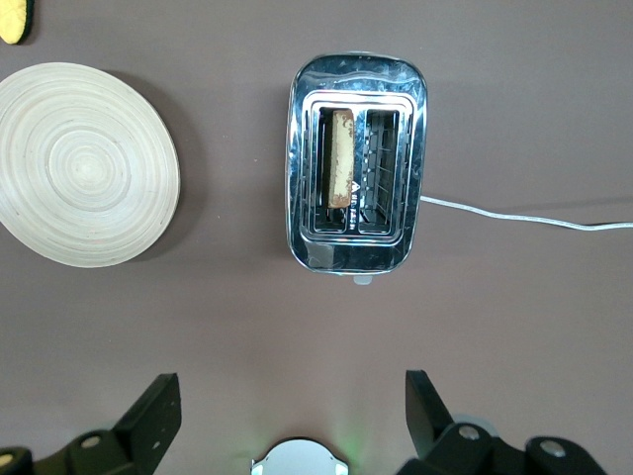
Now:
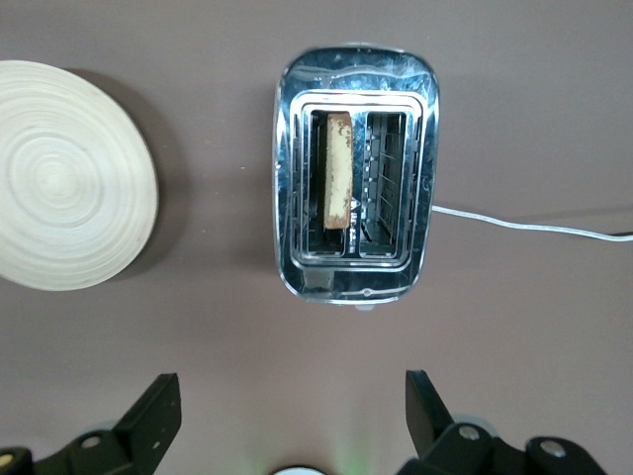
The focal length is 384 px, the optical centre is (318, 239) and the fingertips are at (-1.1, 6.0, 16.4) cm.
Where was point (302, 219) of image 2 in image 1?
[310, 199]
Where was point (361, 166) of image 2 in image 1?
[361, 156]
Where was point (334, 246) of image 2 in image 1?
[337, 225]
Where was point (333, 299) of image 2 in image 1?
[335, 271]
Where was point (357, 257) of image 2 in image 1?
[357, 234]
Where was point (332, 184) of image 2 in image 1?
[337, 167]
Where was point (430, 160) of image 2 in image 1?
[420, 150]
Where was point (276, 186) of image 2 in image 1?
[288, 171]
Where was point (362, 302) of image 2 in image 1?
[360, 273]
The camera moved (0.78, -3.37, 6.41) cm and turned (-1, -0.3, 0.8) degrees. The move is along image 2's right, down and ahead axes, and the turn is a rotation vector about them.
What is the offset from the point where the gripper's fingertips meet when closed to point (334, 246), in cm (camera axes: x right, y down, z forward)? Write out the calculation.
Same point in image 1: (337, 225)
Lens distortion: small
Corrected for the turn = (337, 225) rotated by (1, 0.3, -0.8) degrees = (339, 218)
Parallax in y = 218 − 246 = -28 px
Pixels from centre = 218 − 239 = -21 px
Depth = (focal length × move down − pixels from centre × move ahead) / parallax = (384 × (-3.37) − (-21) × 6.41) / (-28) = (-1294.08 − (-134.61)) / (-28) = -1159.47 / (-28) = 41.4 cm
Right of the camera = (x − centre x) × depth / focal length = (334 − 318) × 41.4 / 384 = 1.7 cm
Down from the camera = (y − centre y) × depth / focal length = (246 − 239) × 41.4 / 384 = 0.8 cm
Offset = (right, down, depth) − fingertips = (1.7, 0.8, 41.4) − (-1.1, 6.0, 16.4) = (2.8, -5.2, 25.0) cm
Between the fingers? no
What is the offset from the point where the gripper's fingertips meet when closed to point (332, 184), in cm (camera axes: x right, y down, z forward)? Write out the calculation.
Same point in image 1: (337, 167)
Lens distortion: small
Corrected for the turn = (337, 167) rotated by (1, 0.3, -0.8) degrees = (338, 160)
Parallax in y = 160 − 184 = -24 px
Pixels from centre = 160 − 239 = -79 px
Depth = (focal length × move down − pixels from centre × move ahead) / parallax = (384 × (-3.37) − (-79) × 6.41) / (-24) = (-1294.08 − (-506.39)) / (-24) = -787.69 / (-24) = 32.8 cm
Right of the camera = (x − centre x) × depth / focal length = (332 − 318) × 32.8 / 384 = 1.2 cm
Down from the camera = (y − centre y) × depth / focal length = (184 − 239) × 32.8 / 384 = -4.7 cm
Offset = (right, down, depth) − fingertips = (1.2, -4.7, 32.8) − (-1.1, 6.0, 16.4) = (2.3, -10.7, 16.4) cm
Between the fingers? no
